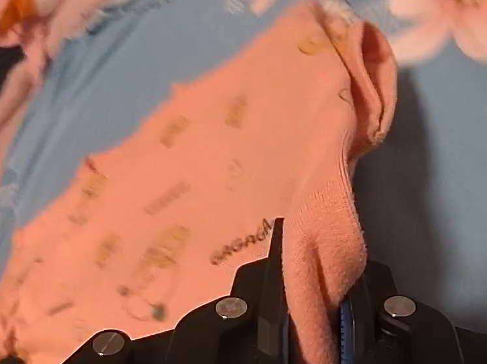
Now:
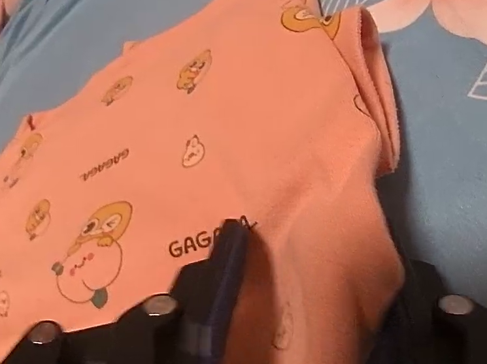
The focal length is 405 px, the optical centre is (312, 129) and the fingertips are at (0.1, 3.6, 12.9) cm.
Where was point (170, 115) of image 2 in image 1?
[224, 149]
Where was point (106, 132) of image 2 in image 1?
[165, 169]
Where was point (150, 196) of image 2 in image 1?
[207, 220]
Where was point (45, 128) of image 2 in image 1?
[107, 170]
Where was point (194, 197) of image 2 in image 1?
[249, 223]
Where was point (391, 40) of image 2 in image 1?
[420, 70]
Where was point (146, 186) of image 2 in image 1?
[203, 213]
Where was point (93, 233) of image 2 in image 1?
[155, 258]
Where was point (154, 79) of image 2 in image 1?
[207, 118]
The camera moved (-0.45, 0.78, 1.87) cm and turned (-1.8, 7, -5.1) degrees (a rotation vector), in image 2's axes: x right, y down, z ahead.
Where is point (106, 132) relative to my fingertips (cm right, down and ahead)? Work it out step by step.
Same point in image 1: (165, 169)
Lens distortion: too large to triangulate
Estimated depth: about 19.5 cm
Right of the camera: about -10.9 cm
Down from the camera: about 0.2 cm
From the fingertips = (right, down, depth) - fingertips = (-10.9, 0.2, 19.5) - (0.1, 3.6, 12.9) = (-11.0, -3.4, 6.6) cm
Between the fingers? no
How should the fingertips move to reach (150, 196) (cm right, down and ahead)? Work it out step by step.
Same point in image 1: (207, 220)
Lens distortion: too large to triangulate
Estimated depth: about 15.1 cm
Right of the camera: about -6.4 cm
Down from the camera: about 2.7 cm
From the fingertips = (right, down, depth) - fingertips = (-6.4, 2.7, 15.1) - (0.1, 3.6, 12.9) = (-6.5, -0.9, 2.2) cm
Between the fingers? no
